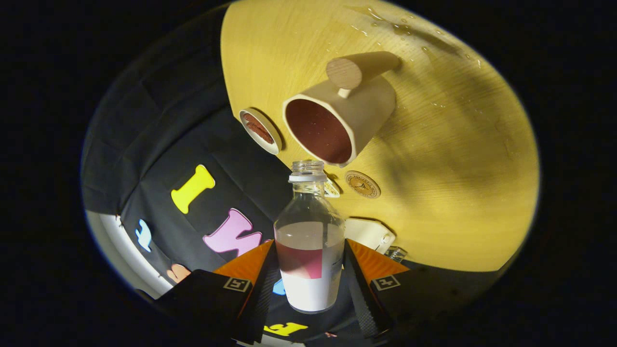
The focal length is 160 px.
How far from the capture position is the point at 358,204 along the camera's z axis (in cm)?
48.2

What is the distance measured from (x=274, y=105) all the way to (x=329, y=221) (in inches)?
15.44

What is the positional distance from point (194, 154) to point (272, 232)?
2.121 feet

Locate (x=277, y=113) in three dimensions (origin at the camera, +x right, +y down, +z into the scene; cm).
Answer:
(-9.9, -21.4, 39.7)

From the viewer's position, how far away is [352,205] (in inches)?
20.46

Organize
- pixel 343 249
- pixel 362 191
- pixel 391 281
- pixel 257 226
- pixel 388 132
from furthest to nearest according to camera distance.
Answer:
1. pixel 257 226
2. pixel 362 191
3. pixel 388 132
4. pixel 343 249
5. pixel 391 281

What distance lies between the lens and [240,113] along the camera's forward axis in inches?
18.74

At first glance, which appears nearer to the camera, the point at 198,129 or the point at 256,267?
the point at 256,267

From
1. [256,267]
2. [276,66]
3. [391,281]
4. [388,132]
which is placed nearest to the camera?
[391,281]

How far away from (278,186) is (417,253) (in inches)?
28.01

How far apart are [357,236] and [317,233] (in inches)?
15.49

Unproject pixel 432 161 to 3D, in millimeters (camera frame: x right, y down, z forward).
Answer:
(193, -35, 201)

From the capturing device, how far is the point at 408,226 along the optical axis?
0.382 metres

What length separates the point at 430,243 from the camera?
35.7 cm

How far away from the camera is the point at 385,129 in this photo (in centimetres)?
22.4

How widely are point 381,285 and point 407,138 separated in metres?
0.231

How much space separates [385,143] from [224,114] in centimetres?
92.7

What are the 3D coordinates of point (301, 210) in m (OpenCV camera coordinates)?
(-0.009, 0.027, 0.117)

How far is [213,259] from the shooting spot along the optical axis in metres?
0.600

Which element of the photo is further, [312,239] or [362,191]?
[362,191]

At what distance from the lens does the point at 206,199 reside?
66.0 cm

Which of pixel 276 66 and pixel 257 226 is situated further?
pixel 257 226

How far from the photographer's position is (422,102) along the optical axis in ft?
0.468
